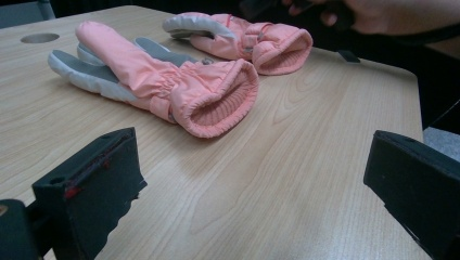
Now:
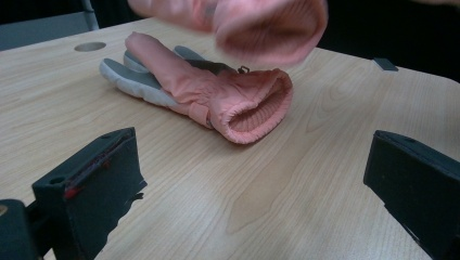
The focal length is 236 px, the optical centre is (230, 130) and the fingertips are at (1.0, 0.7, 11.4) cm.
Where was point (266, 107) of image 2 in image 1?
[231, 99]
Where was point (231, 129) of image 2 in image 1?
[194, 123]
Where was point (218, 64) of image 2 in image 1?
[180, 55]
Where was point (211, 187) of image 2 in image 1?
[174, 185]
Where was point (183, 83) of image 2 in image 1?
[143, 75]
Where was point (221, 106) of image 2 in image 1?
[182, 99]
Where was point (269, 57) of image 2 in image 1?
[234, 48]
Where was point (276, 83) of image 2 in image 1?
[240, 75]
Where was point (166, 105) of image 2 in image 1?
[125, 100]
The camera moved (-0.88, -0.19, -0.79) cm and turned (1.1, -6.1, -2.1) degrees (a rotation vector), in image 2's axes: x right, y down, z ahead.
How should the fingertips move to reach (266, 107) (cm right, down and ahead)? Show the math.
Same point in image 1: (231, 99)
Lens distortion: small
Without the rotation = (231, 99) rotated by (-1.1, 6.1, 2.1) degrees = (257, 104)
Disparity in x = 257 − 266 = -9 px, too small to triangulate
Depth by eye ≈ 22.2 cm
Right of the camera = (x − centre x) × depth / focal length = (266 − 230) × 22.2 / 236 = 3.4 cm
Down from the camera = (y − centre y) × depth / focal length = (107 − 130) × 22.2 / 236 = -2.2 cm
Offset = (right, down, depth) − fingertips = (3.4, -2.2, 22.2) − (1.0, 0.7, 11.4) = (2.4, -2.9, 10.8) cm
Would the fingertips close on that exact spot? no
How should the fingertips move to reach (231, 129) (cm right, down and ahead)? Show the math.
Same point in image 1: (194, 123)
Lens distortion: small, but the parallax is too slight for a reliable depth
Depth by eye ≈ 19.3 cm
Right of the camera = (x − centre x) × depth / focal length = (231 − 230) × 19.3 / 236 = 0.1 cm
Down from the camera = (y − centre y) × depth / focal length = (129 − 130) × 19.3 / 236 = -0.1 cm
Offset = (right, down, depth) − fingertips = (0.1, -0.1, 19.3) − (1.0, 0.7, 11.4) = (-0.9, -0.8, 7.9) cm
Would the fingertips close on that exact spot? no
